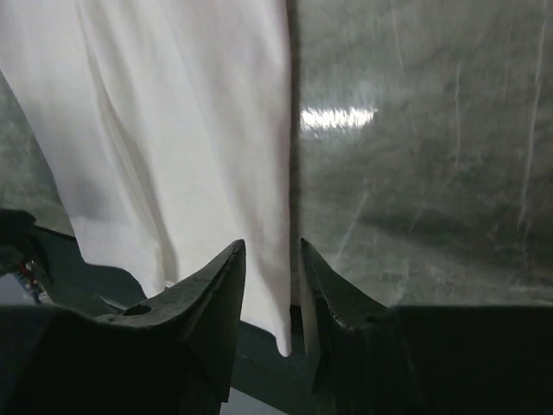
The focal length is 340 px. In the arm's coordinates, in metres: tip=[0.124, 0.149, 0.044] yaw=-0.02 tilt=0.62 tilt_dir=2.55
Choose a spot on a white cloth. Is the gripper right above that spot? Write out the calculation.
White cloth: pixel (154, 103)
Spot straight below the gripper: (310, 209)
Offset right in the picture ≈ -0.103 m
Offset up in the picture ≈ 0.042 m
Picture right, in the arm's axes = (cos(yaw), sin(yaw)) = (cos(-0.02), sin(-0.02)) = (1.000, -0.020)
Picture up, in the arm's axes = (-sin(yaw), cos(yaw)) = (0.020, 1.000)
Move = offset right × picture right + offset up × picture up = -0.103 × (1.000, -0.020) + 0.042 × (0.020, 1.000) = (-0.102, 0.044) m
Target = tip + move = (0.124, 0.149) + (-0.102, 0.044) = (0.022, 0.193) m
Length of the move = √((-0.102)² + 0.044²) = 0.111 m
Lined up (within 0.02 m)? 0.111 ≥ 0.02, so no
